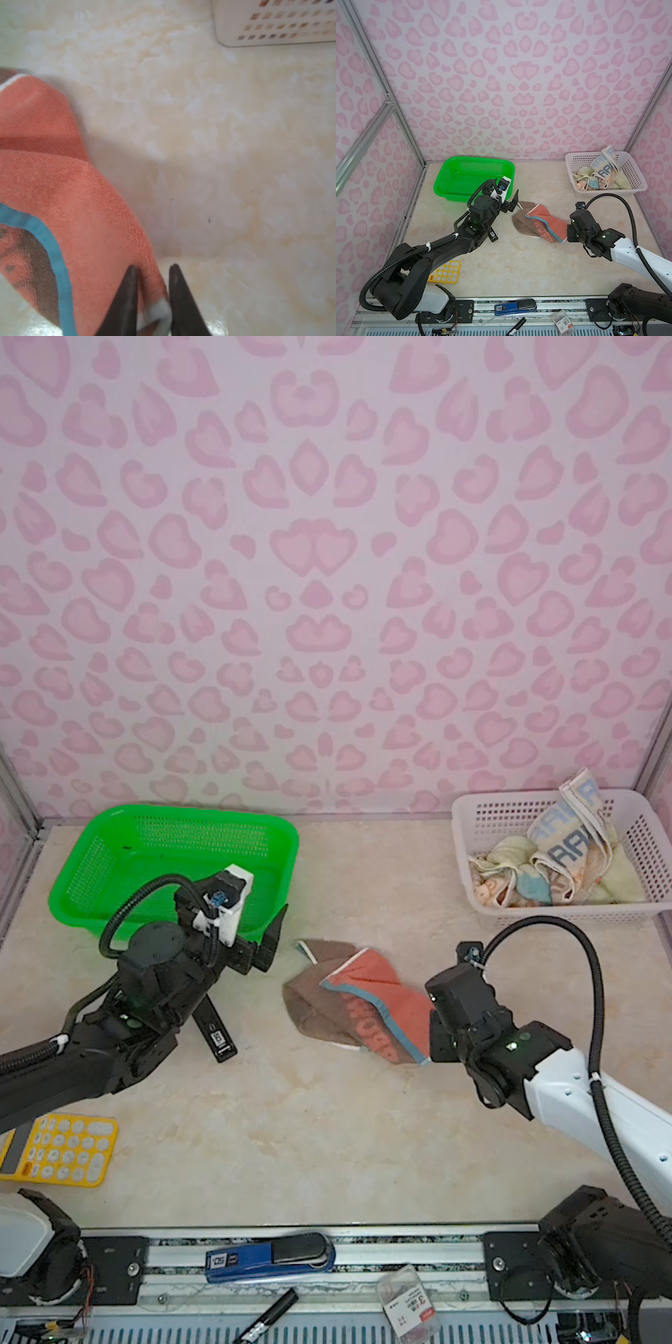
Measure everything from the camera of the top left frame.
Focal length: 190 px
How much reach is still needed along the approach axis to get level with the red towel near <36, 174> (centimetres)? No need to be exact. Reply in plain English.
The axial distance from the jaws to the red towel near <36, 174> is 6 cm.
What's the left-right and up-down distance between where the gripper is pointing and the red towel near <36, 174> (centimetres)? No need to be exact. Reply in plain English.
You point straight at the red towel near <36, 174> after moving 8 cm left and 2 cm up.
